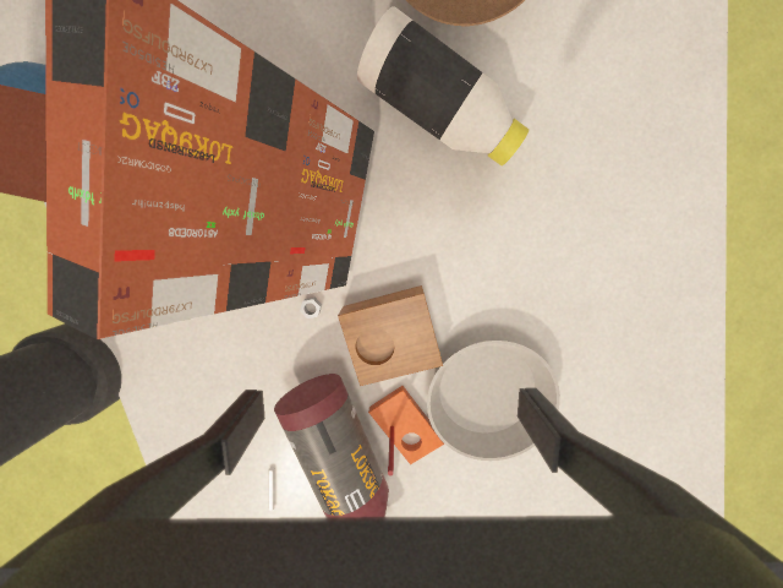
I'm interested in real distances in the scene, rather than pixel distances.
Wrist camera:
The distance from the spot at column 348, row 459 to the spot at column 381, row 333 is 10 cm.
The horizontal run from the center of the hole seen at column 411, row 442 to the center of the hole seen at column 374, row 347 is 11 cm.
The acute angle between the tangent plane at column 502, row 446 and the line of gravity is 25°.
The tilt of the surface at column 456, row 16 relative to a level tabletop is 48°.
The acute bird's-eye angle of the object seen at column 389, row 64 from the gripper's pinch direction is 34°.
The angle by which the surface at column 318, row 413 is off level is 25°.
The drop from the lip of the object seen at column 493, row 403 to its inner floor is 2 cm.
